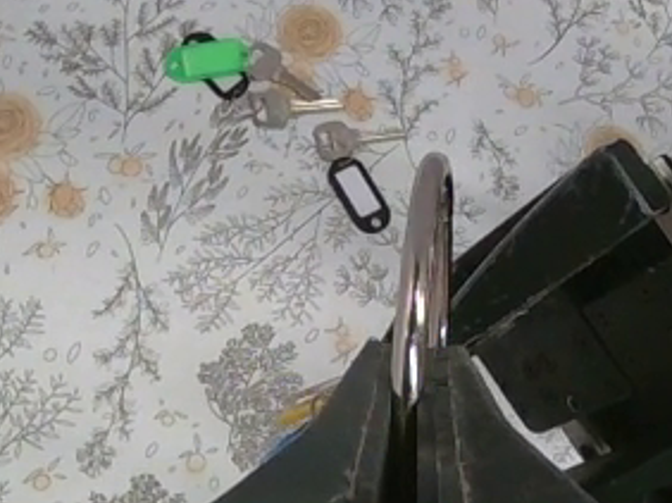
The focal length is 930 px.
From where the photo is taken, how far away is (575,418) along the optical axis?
27.4cm

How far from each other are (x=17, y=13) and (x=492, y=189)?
0.289m

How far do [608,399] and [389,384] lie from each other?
16.0 centimetres

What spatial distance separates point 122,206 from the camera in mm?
510

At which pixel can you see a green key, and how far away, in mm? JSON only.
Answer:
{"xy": [210, 63], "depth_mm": 540}

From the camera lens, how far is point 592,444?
0.278 metres

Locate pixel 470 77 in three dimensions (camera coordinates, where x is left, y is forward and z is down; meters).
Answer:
(-0.084, 0.570, -0.108)

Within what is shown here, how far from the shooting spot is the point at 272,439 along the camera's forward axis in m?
0.477

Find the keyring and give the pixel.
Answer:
(420, 261)

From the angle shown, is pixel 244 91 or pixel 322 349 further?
pixel 244 91

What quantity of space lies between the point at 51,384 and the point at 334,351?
14.2cm

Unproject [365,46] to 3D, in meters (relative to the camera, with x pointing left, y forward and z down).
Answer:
(-0.019, 0.567, -0.125)

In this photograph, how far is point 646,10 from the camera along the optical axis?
2.000 ft

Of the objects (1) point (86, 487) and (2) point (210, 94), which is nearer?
(1) point (86, 487)

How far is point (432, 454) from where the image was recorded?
0.096 metres

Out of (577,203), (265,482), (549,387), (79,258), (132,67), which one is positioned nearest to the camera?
(265,482)

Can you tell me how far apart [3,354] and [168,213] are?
109 mm

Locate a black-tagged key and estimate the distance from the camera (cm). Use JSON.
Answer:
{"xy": [353, 194], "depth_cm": 52.8}

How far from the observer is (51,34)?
21.22 inches

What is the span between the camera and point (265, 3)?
0.567 metres
